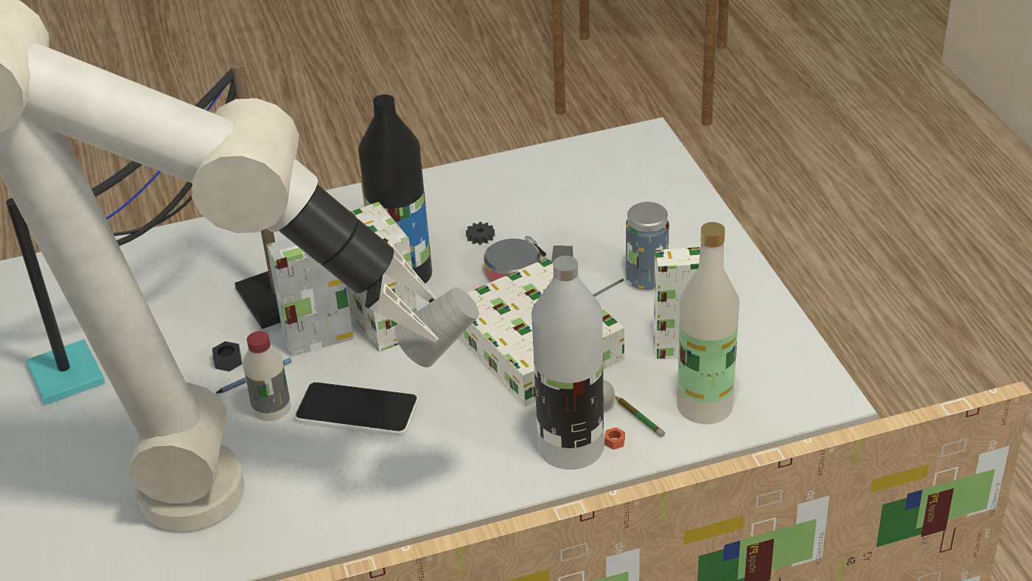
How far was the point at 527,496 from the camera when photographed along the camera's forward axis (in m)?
2.014

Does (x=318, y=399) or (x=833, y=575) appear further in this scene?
(x=318, y=399)

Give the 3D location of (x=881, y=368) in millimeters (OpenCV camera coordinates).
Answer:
(763, 162, 3257)

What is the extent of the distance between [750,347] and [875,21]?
238.1 centimetres

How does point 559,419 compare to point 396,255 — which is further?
point 559,419

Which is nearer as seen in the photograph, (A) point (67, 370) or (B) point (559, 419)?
(B) point (559, 419)

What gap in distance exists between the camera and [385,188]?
7.302 ft

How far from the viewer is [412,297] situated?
221.5 centimetres

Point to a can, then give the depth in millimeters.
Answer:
[508, 257], 2342 millimeters

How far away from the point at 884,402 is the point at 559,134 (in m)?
1.200

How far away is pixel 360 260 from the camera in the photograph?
1.772 m

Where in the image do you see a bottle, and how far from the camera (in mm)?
(396, 178), 2217 mm

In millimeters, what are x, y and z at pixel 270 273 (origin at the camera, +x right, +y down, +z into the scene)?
(-363, -24, 2307)

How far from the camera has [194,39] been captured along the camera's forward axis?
443.3 cm

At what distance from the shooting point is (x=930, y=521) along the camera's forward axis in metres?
1.809

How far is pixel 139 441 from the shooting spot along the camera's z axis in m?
1.940

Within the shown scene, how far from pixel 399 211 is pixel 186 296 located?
36.9 centimetres

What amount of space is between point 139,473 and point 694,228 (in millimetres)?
952

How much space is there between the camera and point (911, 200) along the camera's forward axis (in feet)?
12.141
